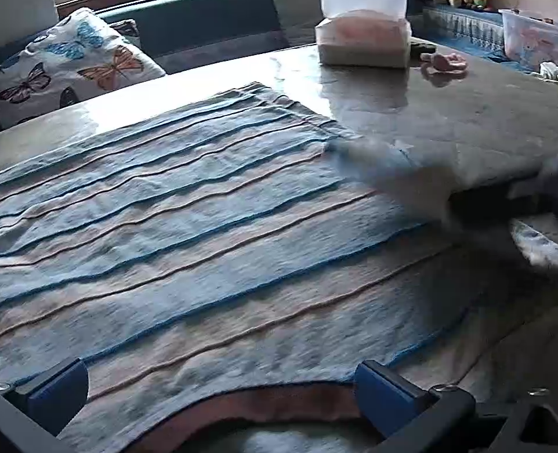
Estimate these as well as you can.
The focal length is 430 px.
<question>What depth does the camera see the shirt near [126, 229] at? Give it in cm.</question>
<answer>Somewhere near 27 cm.</answer>
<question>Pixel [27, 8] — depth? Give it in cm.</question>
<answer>It's roughly 146 cm from the lens.</answer>
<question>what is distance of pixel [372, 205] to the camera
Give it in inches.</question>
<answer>The camera is 10 in from pixel [372, 205].</answer>
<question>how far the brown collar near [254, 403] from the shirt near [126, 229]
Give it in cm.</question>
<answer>Around 16 cm, point to point.</answer>
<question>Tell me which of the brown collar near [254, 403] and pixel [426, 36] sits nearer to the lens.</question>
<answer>The brown collar near [254, 403], I think.</answer>
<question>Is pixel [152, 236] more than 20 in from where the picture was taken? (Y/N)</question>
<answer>N</answer>
